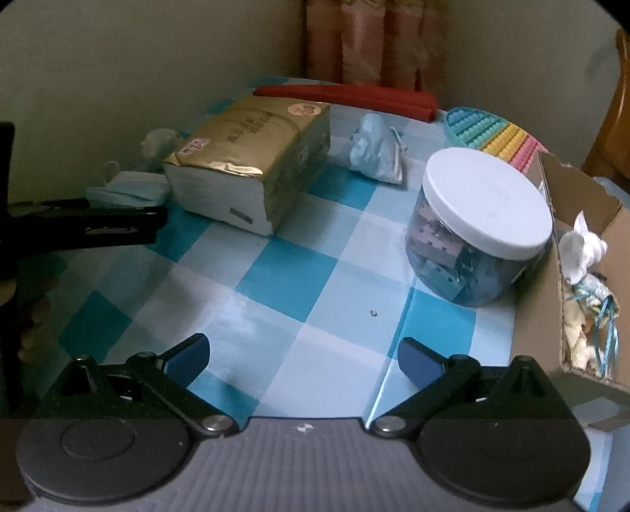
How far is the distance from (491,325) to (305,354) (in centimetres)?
13.2

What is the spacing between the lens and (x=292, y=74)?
52.7cm

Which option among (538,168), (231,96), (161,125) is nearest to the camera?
(538,168)

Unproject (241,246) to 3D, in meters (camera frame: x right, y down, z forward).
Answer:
(-0.050, -0.018, 0.219)

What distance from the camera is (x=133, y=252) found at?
0.218 metres

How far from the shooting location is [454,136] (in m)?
0.312

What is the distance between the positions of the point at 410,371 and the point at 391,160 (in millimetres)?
202

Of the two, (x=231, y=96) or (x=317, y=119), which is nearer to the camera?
(x=317, y=119)

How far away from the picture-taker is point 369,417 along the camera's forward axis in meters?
0.147

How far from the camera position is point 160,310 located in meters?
0.187

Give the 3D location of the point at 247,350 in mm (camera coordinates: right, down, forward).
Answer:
(-36, 49, 172)

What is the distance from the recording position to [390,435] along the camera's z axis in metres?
0.058

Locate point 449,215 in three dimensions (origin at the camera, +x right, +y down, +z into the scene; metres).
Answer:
(0.080, -0.031, 0.149)

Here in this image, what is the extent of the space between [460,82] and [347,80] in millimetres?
643

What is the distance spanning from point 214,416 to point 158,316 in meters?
0.144

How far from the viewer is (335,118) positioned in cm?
34.3

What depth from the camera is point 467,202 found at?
0.149 metres

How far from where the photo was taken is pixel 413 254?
0.199 metres

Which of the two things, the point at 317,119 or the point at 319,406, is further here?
the point at 317,119

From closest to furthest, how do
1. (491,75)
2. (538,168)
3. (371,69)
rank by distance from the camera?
(538,168) → (371,69) → (491,75)

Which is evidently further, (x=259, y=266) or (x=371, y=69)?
(x=371, y=69)

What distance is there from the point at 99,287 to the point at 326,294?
0.602 feet

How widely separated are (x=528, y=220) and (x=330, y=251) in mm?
141
